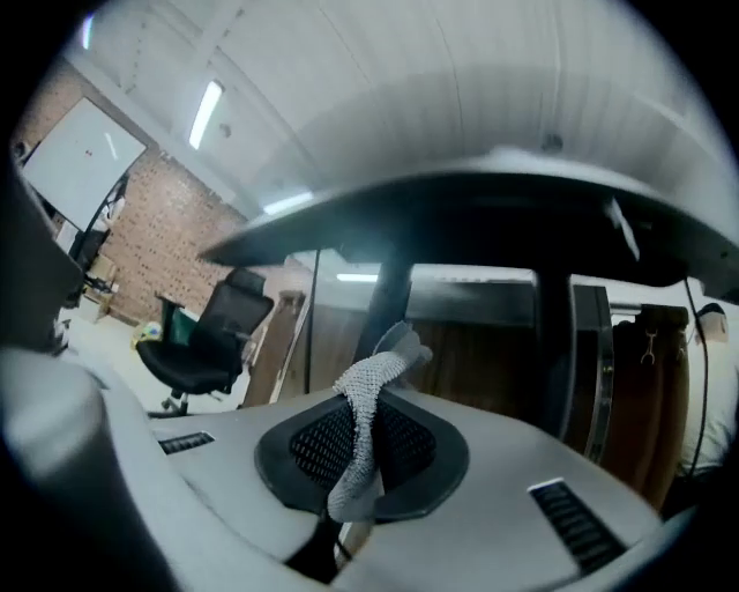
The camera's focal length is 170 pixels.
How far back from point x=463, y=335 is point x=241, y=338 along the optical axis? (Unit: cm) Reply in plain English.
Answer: The gap is 49.0 cm.
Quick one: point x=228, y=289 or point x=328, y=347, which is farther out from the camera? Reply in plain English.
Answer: That's point x=228, y=289.
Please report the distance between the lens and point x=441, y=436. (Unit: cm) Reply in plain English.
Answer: Somewhere near 4.8 cm.
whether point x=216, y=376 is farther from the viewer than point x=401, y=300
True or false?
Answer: true
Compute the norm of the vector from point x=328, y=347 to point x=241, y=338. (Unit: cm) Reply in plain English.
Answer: I'd say 65.6 cm.
